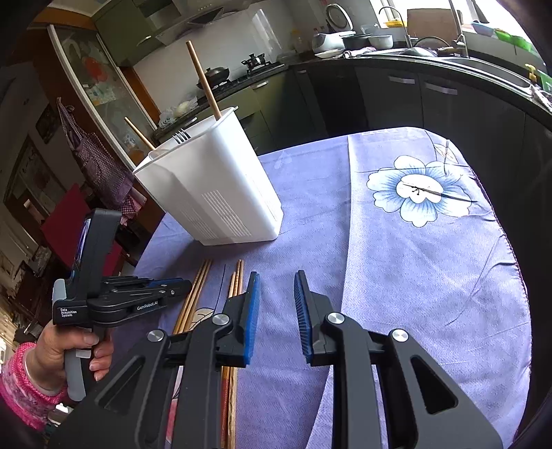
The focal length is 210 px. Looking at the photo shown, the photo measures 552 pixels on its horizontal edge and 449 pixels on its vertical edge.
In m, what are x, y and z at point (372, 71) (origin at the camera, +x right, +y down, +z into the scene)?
(0.415, -0.662, 0.645)

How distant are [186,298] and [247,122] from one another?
168.9 centimetres

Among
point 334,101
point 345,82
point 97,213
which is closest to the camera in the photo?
point 97,213

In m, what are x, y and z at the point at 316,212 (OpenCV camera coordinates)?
(0.055, -0.020, 0.272)

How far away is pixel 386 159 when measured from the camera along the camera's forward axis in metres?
0.28

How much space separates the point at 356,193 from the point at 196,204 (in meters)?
0.20

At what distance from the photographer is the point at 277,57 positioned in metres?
1.71

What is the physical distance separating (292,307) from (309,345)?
134 millimetres

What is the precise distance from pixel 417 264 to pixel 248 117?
1759mm

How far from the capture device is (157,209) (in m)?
1.32

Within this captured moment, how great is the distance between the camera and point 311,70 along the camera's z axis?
1.12 metres

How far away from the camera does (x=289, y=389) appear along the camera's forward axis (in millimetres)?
145

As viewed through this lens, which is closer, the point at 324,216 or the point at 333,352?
the point at 333,352

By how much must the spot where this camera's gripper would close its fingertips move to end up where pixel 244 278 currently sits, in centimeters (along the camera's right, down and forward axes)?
(-3.7, 2.4, 11.9)

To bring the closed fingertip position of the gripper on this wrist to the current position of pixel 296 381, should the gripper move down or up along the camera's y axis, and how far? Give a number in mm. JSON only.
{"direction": "down", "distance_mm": 96}

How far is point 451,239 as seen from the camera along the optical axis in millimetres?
165

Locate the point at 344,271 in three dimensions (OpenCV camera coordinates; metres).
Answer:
(0.070, 0.044, 0.202)

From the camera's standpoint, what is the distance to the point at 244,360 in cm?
6.7

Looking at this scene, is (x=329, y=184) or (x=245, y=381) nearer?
(x=245, y=381)

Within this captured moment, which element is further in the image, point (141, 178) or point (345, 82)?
point (345, 82)

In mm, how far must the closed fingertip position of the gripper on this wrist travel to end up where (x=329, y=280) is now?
92

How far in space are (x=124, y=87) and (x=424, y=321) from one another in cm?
222.0

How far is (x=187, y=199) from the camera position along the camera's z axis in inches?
9.24

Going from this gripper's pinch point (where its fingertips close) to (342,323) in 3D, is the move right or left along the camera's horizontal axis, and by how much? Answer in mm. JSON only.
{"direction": "right", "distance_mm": 26}

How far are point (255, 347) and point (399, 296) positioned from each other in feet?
0.47

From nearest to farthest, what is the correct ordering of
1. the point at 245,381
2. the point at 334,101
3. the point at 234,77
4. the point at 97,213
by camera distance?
the point at 97,213, the point at 245,381, the point at 334,101, the point at 234,77

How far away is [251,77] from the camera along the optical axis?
1.43 metres
